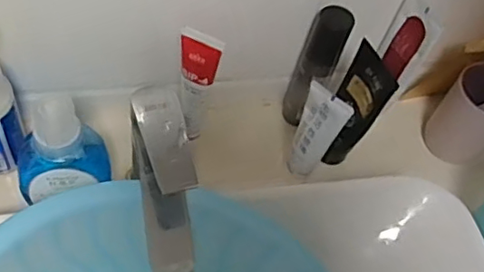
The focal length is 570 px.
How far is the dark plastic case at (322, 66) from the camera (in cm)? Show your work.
Edges: (340, 6), (290, 125)
True span ~ 13.8 cm
Span in pixels = sqrt((340 - 290)**2 + (125 - 6)**2) = 129 px
Distance = focal length * true span / span in pixels = 570 * 13.8 / 129 = 61.0 cm
